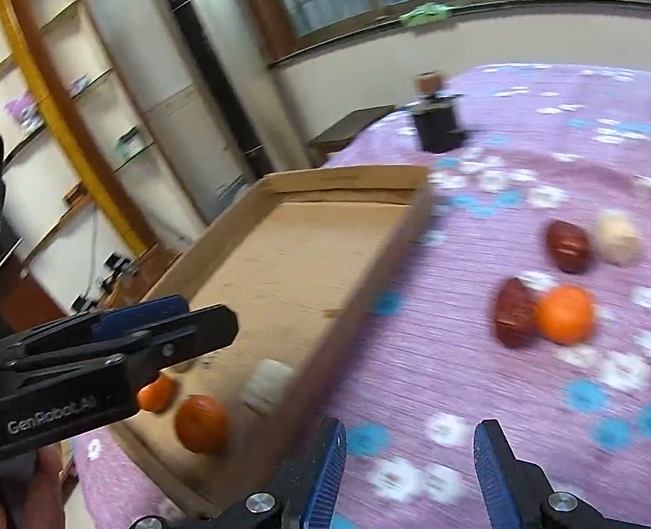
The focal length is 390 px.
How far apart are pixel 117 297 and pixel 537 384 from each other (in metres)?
2.00

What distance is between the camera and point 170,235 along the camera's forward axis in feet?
6.90

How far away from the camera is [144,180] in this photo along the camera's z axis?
1917 mm

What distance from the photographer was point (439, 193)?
35.0 cm

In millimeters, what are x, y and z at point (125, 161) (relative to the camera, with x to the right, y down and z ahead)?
(-1048, -561, 1785)

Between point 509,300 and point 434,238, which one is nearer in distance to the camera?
point 509,300

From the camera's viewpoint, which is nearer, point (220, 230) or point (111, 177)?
point (220, 230)

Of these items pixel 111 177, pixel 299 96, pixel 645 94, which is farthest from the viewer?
pixel 299 96

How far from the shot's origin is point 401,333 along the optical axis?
0.24 m

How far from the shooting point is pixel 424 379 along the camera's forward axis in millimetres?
203

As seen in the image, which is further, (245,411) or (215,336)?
(245,411)

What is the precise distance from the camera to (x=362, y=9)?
5.343 ft

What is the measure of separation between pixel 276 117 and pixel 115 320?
1.96 m

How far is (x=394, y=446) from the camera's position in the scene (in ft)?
0.59

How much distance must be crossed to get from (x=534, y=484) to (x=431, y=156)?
0.38m

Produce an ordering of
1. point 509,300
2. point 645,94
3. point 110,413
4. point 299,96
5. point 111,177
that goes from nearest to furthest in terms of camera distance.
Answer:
point 110,413 → point 509,300 → point 645,94 → point 111,177 → point 299,96

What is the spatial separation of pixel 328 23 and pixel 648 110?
190.5cm

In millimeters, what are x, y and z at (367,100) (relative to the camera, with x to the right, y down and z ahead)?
(169, -796, 1753)

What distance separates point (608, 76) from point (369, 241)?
523 mm

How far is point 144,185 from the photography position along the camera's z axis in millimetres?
1925

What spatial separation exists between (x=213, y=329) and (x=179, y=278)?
0.736 ft

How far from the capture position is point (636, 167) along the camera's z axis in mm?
266

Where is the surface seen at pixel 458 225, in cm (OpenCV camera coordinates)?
(10.6, -3.3, 30.0)
